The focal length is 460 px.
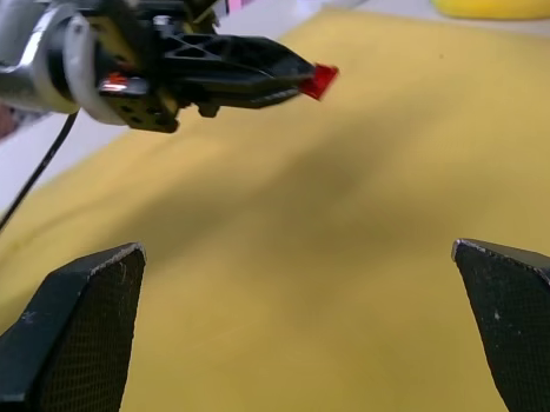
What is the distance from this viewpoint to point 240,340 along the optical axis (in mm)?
234

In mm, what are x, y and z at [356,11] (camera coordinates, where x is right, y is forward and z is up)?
(96, 553, 230)

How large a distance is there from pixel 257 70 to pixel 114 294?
17.0cm

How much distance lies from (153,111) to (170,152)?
158 mm

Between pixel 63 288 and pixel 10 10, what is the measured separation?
0.249 metres

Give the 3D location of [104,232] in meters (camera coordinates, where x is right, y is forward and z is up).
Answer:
(-0.127, 0.338, -0.020)

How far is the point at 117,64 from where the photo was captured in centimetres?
23.2

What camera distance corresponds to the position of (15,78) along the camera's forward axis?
0.252 meters

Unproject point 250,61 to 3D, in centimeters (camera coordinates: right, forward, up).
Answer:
(-1.3, 23.2, 7.2)

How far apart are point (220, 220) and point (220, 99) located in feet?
0.310

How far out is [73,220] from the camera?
36.1 cm

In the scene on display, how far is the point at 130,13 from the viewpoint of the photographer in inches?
8.22

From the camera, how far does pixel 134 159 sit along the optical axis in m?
0.409

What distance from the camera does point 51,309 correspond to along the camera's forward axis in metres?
0.065

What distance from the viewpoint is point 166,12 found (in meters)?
0.243

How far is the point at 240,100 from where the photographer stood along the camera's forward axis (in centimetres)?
24.2
